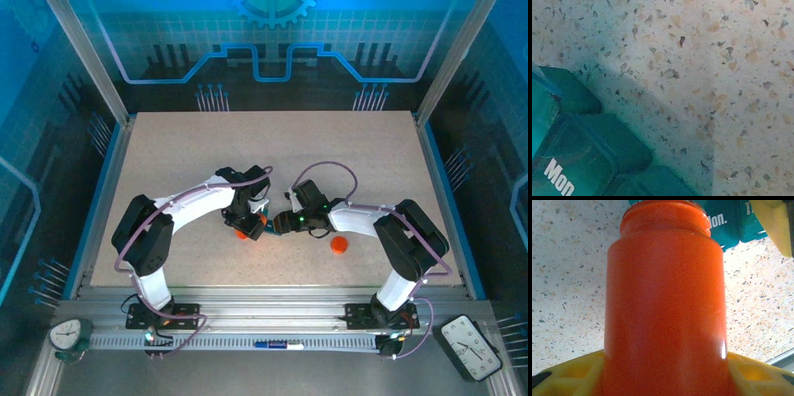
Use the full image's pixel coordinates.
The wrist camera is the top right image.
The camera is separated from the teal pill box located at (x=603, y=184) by 10.0 cm.
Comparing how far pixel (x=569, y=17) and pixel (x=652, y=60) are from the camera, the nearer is pixel (x=652, y=60).
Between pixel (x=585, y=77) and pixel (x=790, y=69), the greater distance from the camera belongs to pixel (x=585, y=77).
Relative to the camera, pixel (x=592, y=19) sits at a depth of 13.1 cm.
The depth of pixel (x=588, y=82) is 13.3 cm.
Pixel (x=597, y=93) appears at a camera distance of 13.0 cm.
